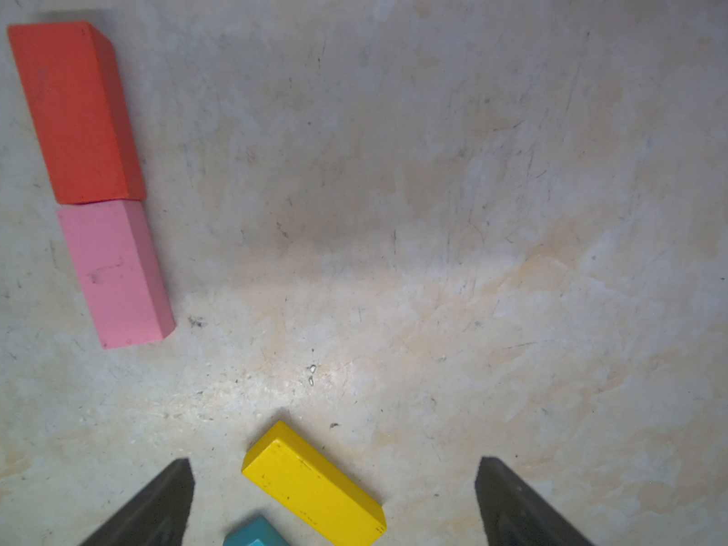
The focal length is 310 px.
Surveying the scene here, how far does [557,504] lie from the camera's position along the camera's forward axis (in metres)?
0.21

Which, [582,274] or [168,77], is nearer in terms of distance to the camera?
[168,77]

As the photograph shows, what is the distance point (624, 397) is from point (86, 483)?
32.4cm

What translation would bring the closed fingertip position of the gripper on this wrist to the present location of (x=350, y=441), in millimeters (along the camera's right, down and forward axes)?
(-1, 38, 84)

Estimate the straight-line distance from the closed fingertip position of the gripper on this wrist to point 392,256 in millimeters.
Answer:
93

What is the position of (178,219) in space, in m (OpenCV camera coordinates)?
(-0.088, -0.023, 0.138)

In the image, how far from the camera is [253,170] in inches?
5.50

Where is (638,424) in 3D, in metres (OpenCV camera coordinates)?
(0.177, 0.093, 0.212)

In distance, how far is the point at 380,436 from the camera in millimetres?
179

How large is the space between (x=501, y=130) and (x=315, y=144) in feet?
0.30

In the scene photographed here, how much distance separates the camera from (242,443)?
164 mm

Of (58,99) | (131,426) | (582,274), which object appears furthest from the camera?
(582,274)

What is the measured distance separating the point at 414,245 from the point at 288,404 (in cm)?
10.5

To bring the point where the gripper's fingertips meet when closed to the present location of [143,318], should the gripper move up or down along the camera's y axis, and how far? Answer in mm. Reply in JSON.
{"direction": "up", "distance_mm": 35}

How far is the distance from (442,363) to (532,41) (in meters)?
0.15

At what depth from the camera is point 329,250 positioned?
0.502 feet

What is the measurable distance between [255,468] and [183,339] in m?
0.07

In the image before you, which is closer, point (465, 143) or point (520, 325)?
point (465, 143)

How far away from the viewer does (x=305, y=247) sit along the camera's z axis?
0.15 m

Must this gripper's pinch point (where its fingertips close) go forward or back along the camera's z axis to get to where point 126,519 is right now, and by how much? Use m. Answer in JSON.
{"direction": "back", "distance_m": 0.031}

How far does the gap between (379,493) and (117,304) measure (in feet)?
0.58

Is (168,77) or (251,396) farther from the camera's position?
(251,396)

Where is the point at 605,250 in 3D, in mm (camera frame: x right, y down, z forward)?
(132, -11, 181)

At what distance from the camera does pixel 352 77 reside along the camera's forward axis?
140mm

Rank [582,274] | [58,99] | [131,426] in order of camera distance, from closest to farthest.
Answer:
[58,99], [131,426], [582,274]

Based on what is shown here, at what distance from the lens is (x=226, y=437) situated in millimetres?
162

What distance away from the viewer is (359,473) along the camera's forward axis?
18.2 centimetres
